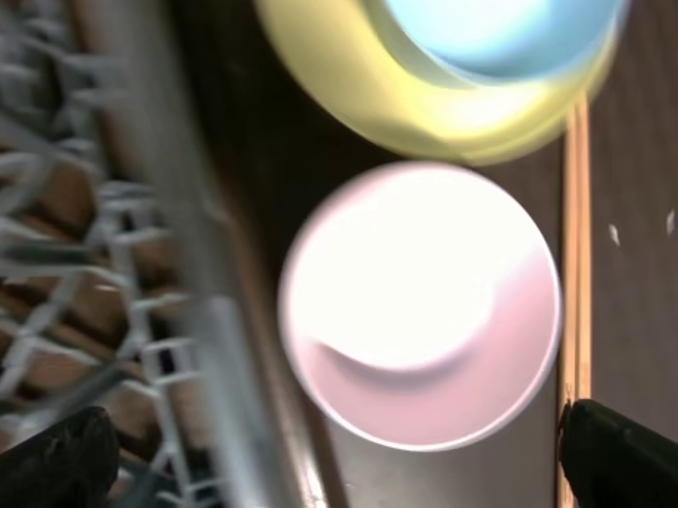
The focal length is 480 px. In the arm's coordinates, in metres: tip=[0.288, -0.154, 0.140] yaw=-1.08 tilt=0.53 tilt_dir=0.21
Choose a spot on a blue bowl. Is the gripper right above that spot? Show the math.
Blue bowl: at (498, 37)
Where the gripper would land: (293, 356)
Offset right in the image: about 0.110 m
Offset up in the image: about 0.161 m
Image right, in the arm's axes = (cos(yaw), sin(yaw)) = (cos(-1.08), sin(-1.08)) = (0.471, -0.882)
Image up, in the arm's axes = (-sin(yaw), cos(yaw)) = (0.882, 0.471)
Move = offset right * image right + offset up * image up = 0.110 * (0.471, -0.882) + 0.161 * (0.882, 0.471) = (0.194, -0.021) m
Goal = tip + move = (0.288, -0.154) + (0.194, -0.021) = (0.482, -0.175) m
Length of the move = sqrt(0.194^2 + (-0.021)^2) = 0.195 m
Lined up (within 0.02 m)? 0.195 >= 0.02, so no
